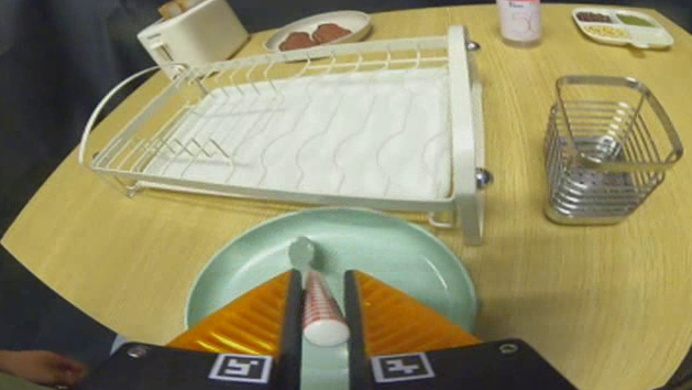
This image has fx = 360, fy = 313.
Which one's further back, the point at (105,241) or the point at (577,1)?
The point at (577,1).
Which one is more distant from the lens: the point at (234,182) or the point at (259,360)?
The point at (234,182).
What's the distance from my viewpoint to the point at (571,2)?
534 mm.
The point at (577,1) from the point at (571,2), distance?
15 mm.
